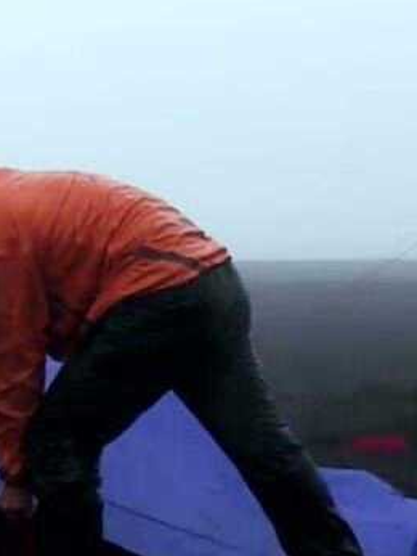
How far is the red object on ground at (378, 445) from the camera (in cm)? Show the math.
Endpoints: (350, 445), (407, 443)
Real size ≈ 31.1 cm
Size in the image = √((407 − 350)² + (445 − 443)²) = 57 px
Focal length ≈ 1700 px
Distance from the camera = focal length × real size ÷ size in the image = 1700 × 31.1 ÷ 57 = 927.5 cm
